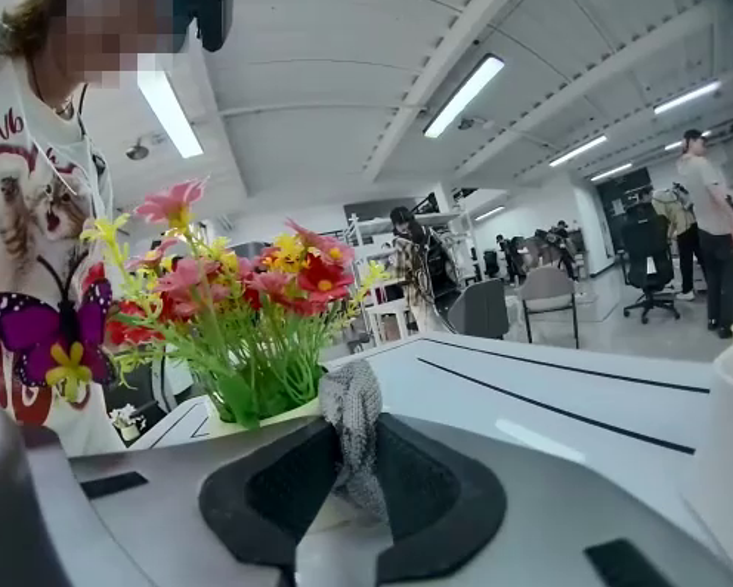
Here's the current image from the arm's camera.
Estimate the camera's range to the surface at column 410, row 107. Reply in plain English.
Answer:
The depth of the surface at column 410, row 107 is 6.7 ft.
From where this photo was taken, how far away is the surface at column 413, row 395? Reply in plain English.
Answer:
The scene depth at the surface at column 413, row 395 is 0.8 ft.
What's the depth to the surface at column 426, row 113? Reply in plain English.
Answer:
From where the picture was taken, the surface at column 426, row 113 is about 7.8 ft away.
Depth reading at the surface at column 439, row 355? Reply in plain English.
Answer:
The range from the camera to the surface at column 439, row 355 is 1.2 ft.
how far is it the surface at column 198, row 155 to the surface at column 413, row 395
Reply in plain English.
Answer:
Measured in 3D, the distance from the surface at column 198, row 155 to the surface at column 413, row 395 is 10.5 ft.
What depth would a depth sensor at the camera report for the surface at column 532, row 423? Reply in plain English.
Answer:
The surface at column 532, row 423 appears at a camera distance of 0.5 ft.
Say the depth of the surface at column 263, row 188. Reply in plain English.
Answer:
The surface at column 263, row 188 sits 10.3 ft from the camera.
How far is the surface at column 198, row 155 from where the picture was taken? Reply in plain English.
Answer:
The camera sees the surface at column 198, row 155 at a depth of 6.6 ft.
